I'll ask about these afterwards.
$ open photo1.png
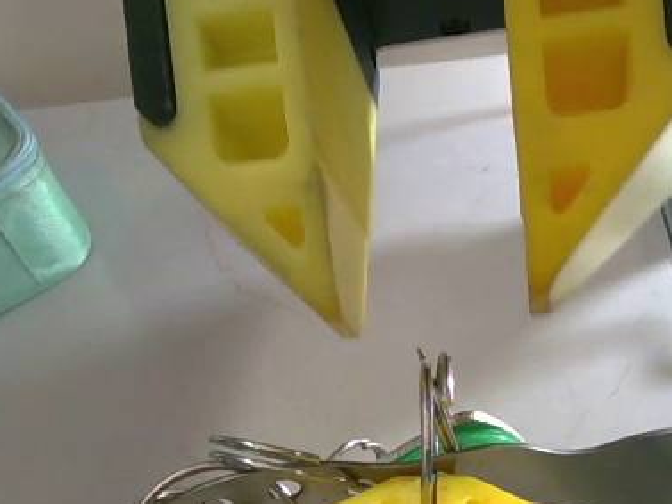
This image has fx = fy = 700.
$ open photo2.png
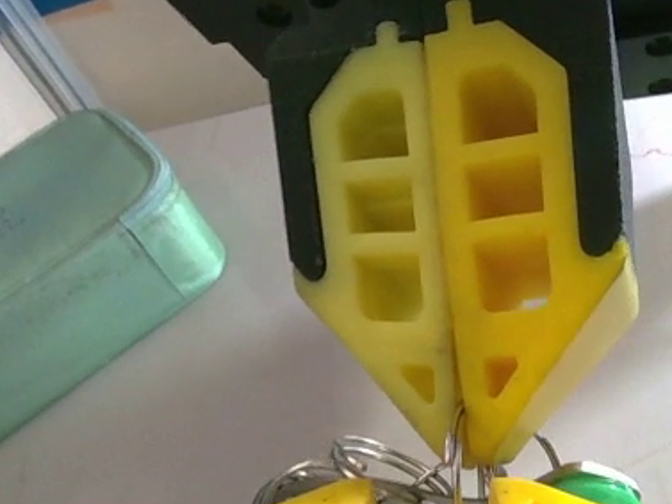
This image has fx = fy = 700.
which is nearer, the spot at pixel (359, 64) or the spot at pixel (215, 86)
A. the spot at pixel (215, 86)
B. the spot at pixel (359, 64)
B.
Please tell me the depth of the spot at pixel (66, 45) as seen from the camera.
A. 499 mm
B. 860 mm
B.
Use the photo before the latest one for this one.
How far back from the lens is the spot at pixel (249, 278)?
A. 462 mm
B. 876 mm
A.
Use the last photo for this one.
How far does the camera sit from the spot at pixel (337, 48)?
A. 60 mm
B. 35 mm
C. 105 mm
C.
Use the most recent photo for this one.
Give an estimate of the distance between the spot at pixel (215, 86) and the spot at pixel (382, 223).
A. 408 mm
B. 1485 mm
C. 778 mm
C.
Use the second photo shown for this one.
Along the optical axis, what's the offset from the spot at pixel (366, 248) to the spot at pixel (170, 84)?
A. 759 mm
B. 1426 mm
A.
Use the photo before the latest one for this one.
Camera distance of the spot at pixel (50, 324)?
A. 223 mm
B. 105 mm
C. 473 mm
C.
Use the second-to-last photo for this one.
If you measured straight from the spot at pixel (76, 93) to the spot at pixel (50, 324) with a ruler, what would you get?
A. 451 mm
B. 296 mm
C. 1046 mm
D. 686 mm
A.
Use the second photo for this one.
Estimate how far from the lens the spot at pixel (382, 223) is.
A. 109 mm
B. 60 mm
A.
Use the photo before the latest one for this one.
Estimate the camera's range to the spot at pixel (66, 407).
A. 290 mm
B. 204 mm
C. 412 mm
C.
